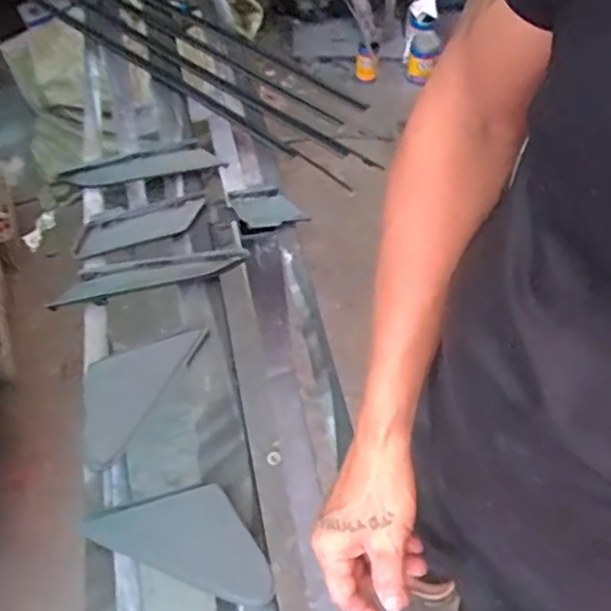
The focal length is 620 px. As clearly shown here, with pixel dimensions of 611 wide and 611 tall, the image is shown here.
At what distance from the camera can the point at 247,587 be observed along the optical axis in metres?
0.527

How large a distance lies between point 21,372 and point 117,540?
3.521ft

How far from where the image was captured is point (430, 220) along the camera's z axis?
0.422 m

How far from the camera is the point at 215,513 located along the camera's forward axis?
563 mm

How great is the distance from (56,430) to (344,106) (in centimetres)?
124.3

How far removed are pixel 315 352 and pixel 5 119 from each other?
169.2 cm

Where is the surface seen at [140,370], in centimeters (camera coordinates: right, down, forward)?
(-17.4, 6.8, 65.7)

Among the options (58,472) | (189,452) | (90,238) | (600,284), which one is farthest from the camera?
(58,472)

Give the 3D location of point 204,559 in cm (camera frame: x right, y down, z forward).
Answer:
(-8.7, 22.0, 54.2)

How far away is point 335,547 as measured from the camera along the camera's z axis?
0.443 meters

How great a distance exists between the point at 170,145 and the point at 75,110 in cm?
101.8

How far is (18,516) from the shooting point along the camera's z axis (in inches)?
50.68

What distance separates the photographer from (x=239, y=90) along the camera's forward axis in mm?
953

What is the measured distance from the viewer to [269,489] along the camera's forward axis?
1331 millimetres

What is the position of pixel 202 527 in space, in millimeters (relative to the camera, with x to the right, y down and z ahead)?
(-91, 197, 556)

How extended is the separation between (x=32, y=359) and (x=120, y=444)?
102.3cm

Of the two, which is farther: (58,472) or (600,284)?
(58,472)

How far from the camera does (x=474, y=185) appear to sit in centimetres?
42.1

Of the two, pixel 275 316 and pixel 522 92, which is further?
pixel 275 316

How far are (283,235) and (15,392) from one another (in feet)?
2.892

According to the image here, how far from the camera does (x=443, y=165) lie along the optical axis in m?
0.411

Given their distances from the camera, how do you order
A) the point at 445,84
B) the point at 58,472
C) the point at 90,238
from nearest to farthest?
the point at 445,84 → the point at 90,238 → the point at 58,472

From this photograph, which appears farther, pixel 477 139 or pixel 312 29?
pixel 312 29
